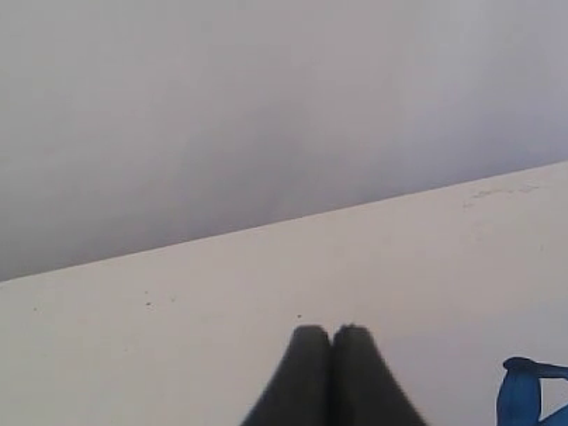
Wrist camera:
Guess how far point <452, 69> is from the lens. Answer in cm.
70.4 cm
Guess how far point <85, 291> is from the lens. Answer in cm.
62.7 cm
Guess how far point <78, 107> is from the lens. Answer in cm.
62.7 cm
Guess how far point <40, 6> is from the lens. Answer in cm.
56.8 cm
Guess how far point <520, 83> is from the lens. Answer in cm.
73.7 cm
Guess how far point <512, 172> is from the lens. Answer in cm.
80.9 cm
